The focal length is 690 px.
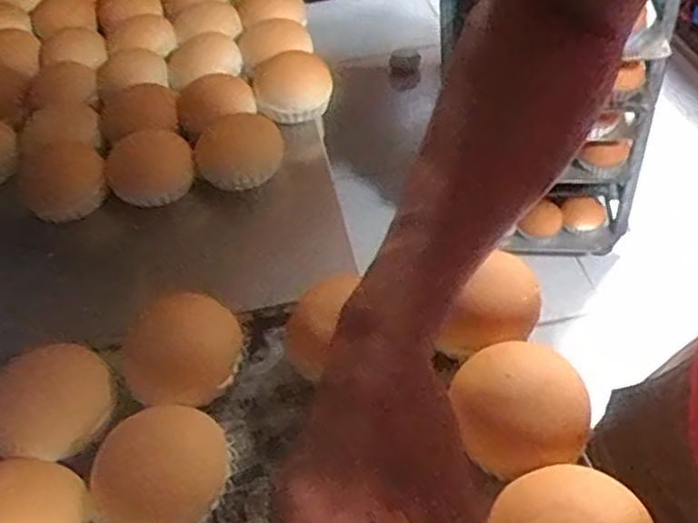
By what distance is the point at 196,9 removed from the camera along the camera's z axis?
0.901m

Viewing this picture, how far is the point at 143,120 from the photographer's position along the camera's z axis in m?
0.743

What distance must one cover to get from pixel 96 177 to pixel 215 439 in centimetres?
34.6

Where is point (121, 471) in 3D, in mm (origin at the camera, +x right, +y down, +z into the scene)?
(-151, 139, 460)

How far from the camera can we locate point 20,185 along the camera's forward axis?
72.8 cm

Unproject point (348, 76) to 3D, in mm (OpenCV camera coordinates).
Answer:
(-1, -557, 2093)

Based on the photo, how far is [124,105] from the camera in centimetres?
76.6

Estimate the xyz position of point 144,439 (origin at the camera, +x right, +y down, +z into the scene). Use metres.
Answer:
(-0.142, 0.124, 0.480)

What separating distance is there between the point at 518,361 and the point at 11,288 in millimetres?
515

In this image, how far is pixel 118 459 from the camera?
466mm

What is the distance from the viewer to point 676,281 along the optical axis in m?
1.494

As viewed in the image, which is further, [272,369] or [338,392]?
[272,369]

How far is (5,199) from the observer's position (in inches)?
28.65

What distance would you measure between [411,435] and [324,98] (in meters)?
0.582

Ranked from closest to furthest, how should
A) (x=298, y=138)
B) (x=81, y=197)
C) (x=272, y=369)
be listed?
(x=272, y=369) → (x=81, y=197) → (x=298, y=138)

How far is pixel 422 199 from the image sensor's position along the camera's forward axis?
1.064 ft

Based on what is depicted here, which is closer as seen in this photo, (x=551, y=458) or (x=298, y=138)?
(x=551, y=458)

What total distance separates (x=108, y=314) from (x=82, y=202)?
0.441 ft

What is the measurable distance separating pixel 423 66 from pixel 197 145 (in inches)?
59.53

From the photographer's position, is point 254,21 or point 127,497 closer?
point 127,497

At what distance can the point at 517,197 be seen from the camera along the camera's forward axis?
0.344m

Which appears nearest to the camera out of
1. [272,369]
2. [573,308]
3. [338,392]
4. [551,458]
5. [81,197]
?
[338,392]

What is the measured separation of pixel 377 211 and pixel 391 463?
1463 millimetres
